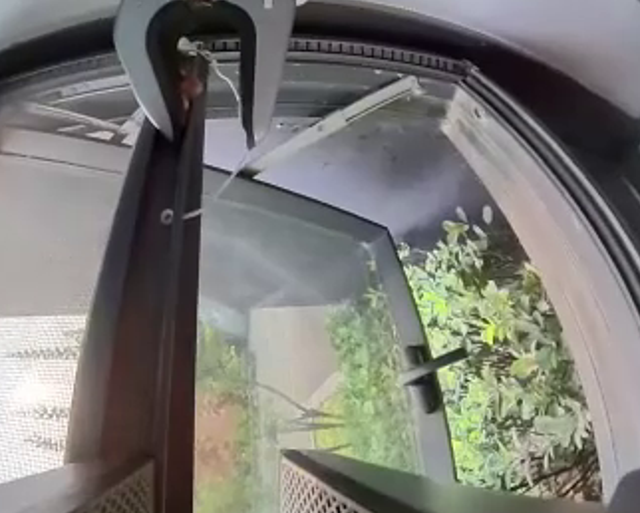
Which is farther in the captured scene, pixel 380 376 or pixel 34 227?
pixel 380 376

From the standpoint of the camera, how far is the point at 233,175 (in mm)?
493

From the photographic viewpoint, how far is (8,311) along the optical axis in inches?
8.21

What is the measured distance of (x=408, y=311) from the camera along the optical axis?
58.4cm

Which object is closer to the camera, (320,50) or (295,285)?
(320,50)

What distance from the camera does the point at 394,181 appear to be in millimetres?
727

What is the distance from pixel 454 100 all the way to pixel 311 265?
37.3 centimetres

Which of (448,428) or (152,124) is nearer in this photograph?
(152,124)

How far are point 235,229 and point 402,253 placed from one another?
1.636 ft

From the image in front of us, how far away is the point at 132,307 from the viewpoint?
0.109m

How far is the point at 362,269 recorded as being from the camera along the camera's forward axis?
64.8 centimetres

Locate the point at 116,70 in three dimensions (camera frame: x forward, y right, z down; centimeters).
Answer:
(30.5, -23.9, -25.4)

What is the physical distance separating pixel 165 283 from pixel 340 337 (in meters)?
0.412

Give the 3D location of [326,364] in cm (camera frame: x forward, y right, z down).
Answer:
(44.9, 1.5, 16.4)

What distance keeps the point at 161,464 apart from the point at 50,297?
29.8cm

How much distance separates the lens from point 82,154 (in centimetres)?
36.3

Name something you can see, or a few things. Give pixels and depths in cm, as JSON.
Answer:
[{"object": "bar", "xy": [160, 293], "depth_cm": 11.8}]

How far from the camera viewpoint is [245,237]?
19.69 inches
